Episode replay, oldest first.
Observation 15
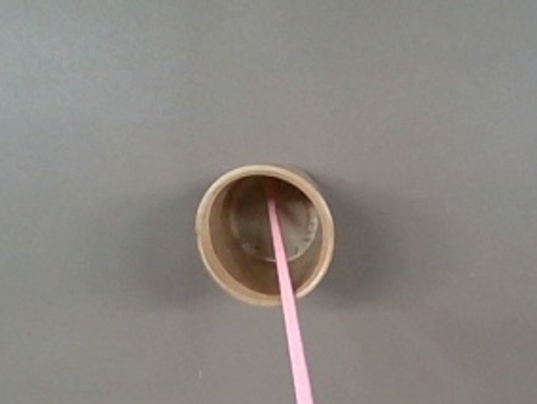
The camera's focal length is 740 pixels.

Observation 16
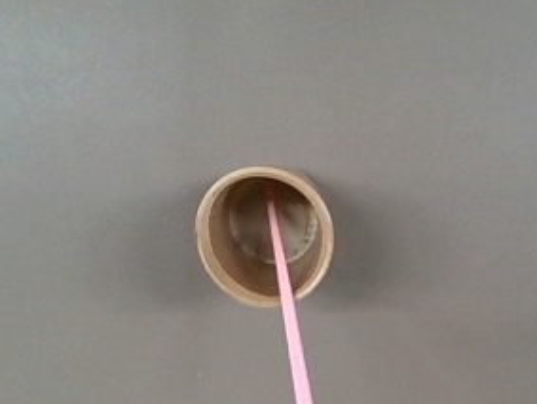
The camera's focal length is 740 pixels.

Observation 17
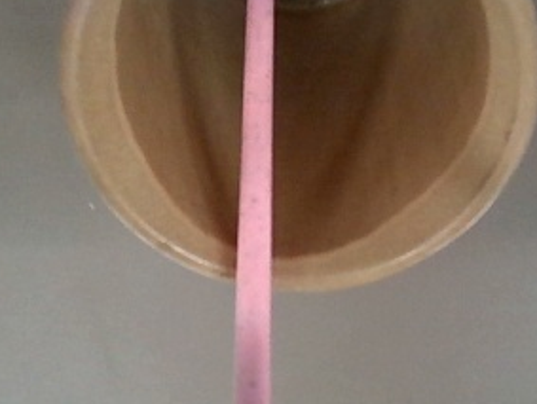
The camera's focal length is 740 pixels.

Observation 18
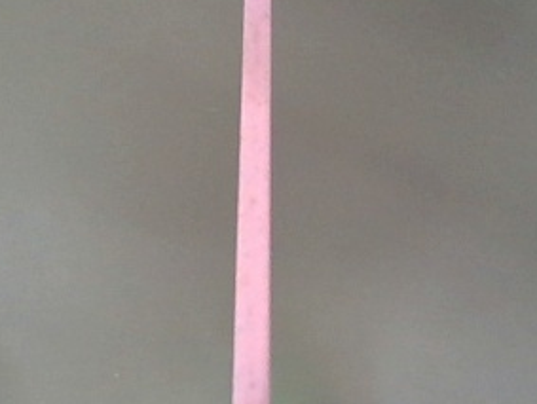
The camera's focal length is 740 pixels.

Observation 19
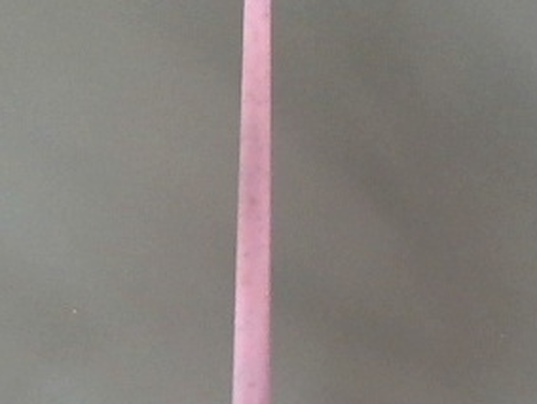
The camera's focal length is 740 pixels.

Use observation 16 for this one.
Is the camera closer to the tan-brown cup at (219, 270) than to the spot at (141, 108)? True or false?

true

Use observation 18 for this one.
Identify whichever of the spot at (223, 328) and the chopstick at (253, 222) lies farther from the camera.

It would be the spot at (223, 328).

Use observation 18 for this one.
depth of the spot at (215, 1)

45.4cm, roughly.

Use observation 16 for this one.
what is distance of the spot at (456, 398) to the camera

It's roughly 55.1cm from the lens.

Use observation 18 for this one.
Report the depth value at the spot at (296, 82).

It's about 47.9cm away.

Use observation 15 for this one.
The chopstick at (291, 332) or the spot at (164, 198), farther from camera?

It's the spot at (164, 198).

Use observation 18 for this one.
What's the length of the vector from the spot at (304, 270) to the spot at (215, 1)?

approx 21.4cm

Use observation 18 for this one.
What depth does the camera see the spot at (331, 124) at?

I'd estimate 49.5cm.

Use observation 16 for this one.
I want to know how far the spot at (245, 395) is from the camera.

It's roughly 56.1cm from the lens.

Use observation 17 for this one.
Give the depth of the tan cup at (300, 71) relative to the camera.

It's 21.6cm away.

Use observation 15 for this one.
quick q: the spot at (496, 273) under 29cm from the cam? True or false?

false

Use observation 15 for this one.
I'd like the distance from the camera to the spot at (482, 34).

That's 53.1cm.

